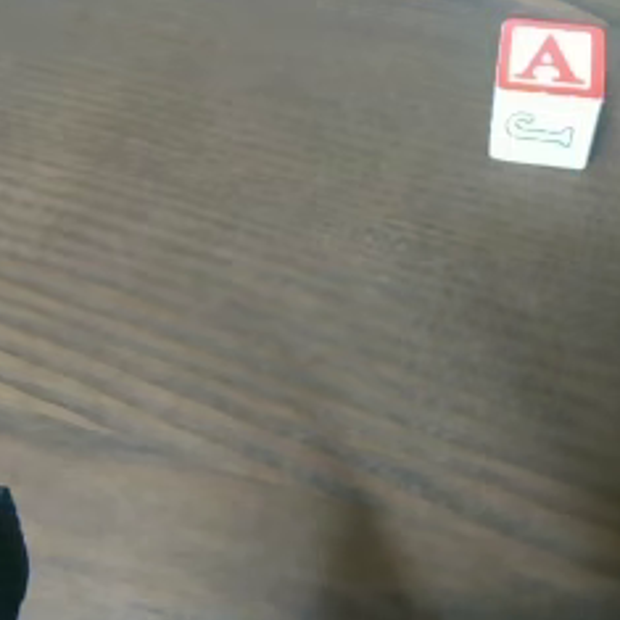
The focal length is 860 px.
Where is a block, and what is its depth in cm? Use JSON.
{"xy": [550, 67], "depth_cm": 24.0}
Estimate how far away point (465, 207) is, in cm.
25.2
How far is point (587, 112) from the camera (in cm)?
23.7
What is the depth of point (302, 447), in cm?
21.0
